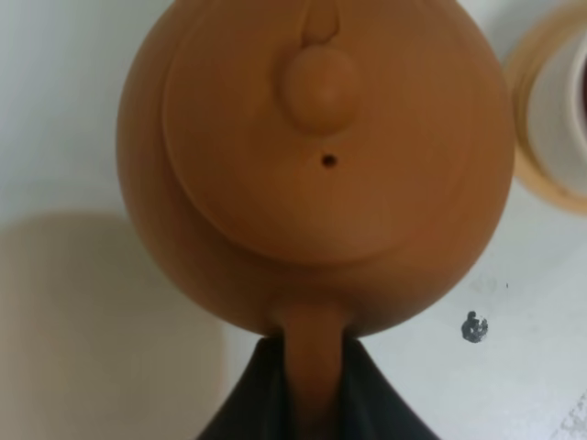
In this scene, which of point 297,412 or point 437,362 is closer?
point 297,412

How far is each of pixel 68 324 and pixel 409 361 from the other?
135mm

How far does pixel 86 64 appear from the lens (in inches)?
8.76

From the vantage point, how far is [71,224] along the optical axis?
22.3 centimetres

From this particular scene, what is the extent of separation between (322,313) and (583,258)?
5.97 inches

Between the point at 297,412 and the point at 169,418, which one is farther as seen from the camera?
the point at 169,418

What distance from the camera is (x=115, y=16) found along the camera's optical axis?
0.220m

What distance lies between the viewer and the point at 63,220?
224 millimetres

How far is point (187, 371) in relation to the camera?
219 mm

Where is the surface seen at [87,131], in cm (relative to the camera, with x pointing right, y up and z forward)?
(-8.2, 3.4, 22.4)

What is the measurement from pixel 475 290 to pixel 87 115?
16.5cm

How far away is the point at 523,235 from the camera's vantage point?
0.208 meters

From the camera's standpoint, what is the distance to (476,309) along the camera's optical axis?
210mm

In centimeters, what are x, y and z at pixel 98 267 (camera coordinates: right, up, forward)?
(-7.6, -2.0, 22.1)

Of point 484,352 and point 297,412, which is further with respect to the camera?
point 484,352

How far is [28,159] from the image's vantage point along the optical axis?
22.7 cm

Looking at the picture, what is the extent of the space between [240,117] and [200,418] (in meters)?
0.158

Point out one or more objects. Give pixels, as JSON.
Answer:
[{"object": "brown teapot", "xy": [316, 165]}]
